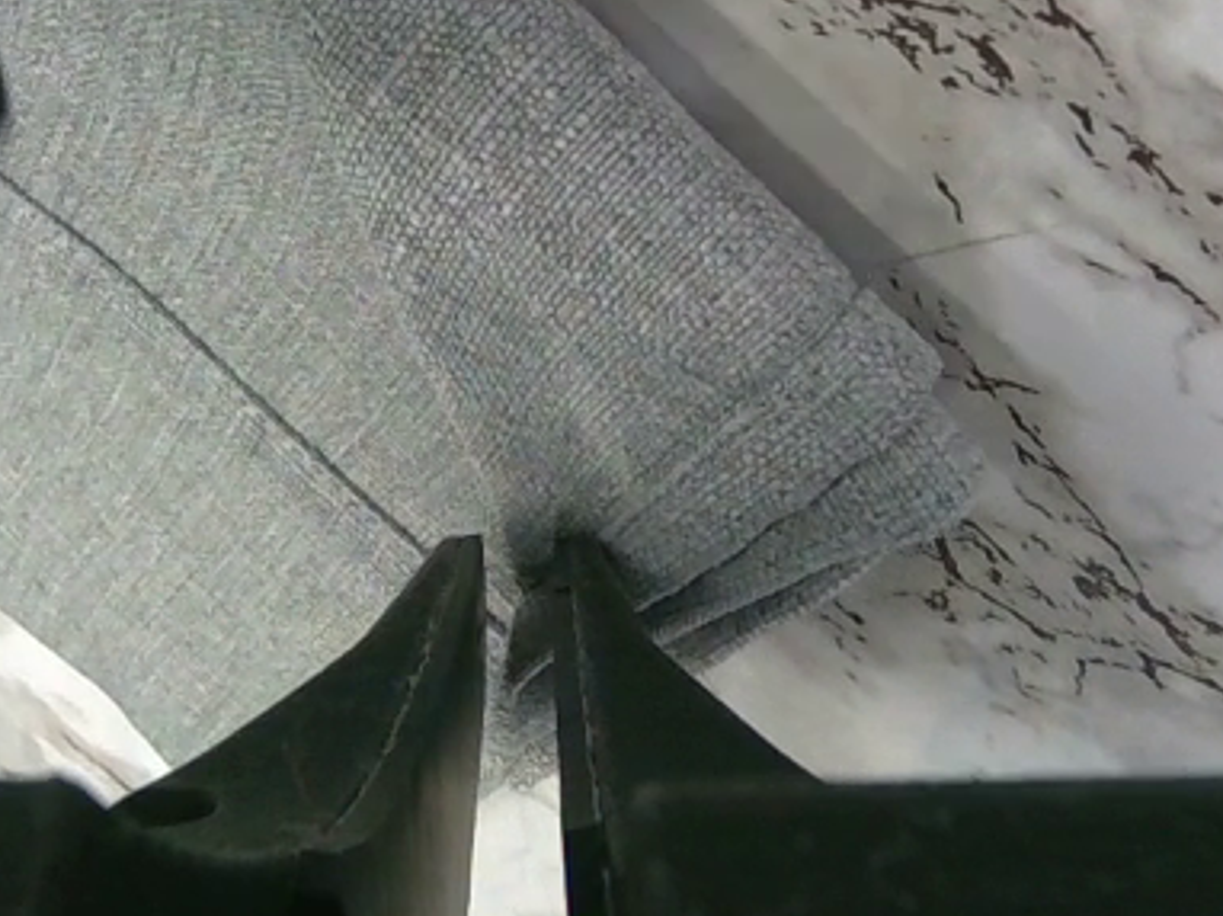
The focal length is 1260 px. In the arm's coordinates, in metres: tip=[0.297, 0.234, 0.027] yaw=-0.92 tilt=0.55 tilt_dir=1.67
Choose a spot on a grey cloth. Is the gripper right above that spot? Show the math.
Grey cloth: at (337, 267)
Where the gripper would land: (527, 554)
Error right in the picture ≈ -0.024 m
Error up in the picture ≈ 0.032 m
Picture right, in the arm's axes = (cos(yaw), sin(yaw)) = (cos(-0.92), sin(-0.92)) = (0.606, -0.796)
Picture up, in the arm's axes = (-sin(yaw), cos(yaw)) = (0.796, 0.606)
Move = error right · picture right + error up · picture up = -0.024 · (0.606, -0.796) + 0.032 · (0.796, 0.606) = (0.011, 0.038) m
Target = tip + move = (0.297, 0.234) + (0.011, 0.038) = (0.308, 0.272) m
Length of the move = √(0.011² + 0.038²) = 0.040 m
Lined up (within 0.02 m)? 0.040 ≥ 0.02, so no
